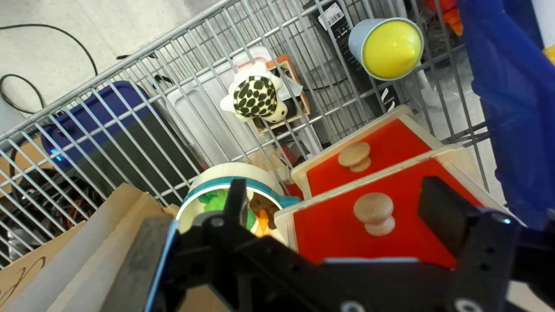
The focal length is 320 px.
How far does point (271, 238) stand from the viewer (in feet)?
0.322

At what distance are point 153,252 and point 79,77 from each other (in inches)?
44.31

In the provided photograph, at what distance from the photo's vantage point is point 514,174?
32.1 cm

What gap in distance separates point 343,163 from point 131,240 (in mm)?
243

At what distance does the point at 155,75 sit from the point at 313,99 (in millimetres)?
502

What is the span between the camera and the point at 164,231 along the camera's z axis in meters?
0.106

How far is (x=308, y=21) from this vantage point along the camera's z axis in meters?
0.871

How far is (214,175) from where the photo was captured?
34.1 centimetres

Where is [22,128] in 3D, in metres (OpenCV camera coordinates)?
(-0.276, -0.030, 0.346)

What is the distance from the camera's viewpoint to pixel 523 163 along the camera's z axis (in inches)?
11.33

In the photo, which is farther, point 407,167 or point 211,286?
point 407,167

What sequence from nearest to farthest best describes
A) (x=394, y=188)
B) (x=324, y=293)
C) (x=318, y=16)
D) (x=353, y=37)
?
(x=324, y=293)
(x=394, y=188)
(x=353, y=37)
(x=318, y=16)

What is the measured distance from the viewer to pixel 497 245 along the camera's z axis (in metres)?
0.094

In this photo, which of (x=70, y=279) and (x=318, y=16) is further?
(x=318, y=16)

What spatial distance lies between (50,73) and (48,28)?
13.6 cm

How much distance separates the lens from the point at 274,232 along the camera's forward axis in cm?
36.4

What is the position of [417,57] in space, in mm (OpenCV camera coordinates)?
(108, -75, 244)

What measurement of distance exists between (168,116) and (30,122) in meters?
0.418

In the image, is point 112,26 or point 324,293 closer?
point 324,293

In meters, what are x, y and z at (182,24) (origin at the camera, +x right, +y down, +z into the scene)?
(-0.089, -0.124, 0.301)

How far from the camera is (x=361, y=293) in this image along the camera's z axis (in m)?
0.079

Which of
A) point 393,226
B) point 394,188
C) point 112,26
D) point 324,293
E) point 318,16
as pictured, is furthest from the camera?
point 112,26

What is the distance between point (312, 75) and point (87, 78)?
2.350 feet
